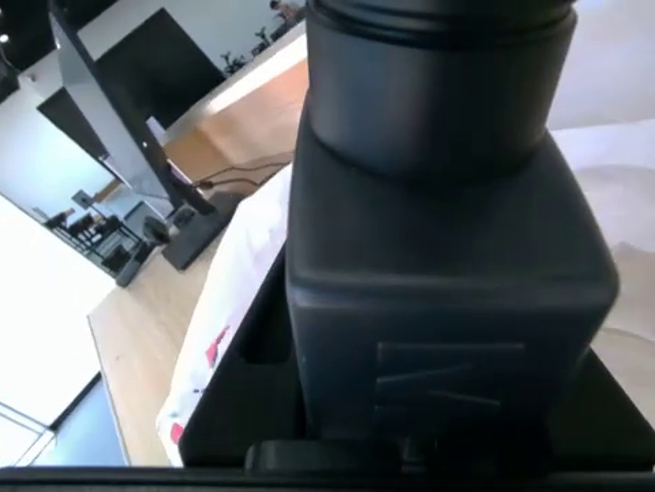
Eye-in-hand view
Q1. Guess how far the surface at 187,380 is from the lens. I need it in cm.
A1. 21.2 cm

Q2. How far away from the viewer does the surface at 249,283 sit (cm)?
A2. 22.0 cm

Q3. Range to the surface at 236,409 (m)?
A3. 0.074 m

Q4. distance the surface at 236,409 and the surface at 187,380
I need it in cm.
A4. 15.1 cm

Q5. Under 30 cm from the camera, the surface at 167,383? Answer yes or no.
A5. no

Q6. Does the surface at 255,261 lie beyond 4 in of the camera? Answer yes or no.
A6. yes

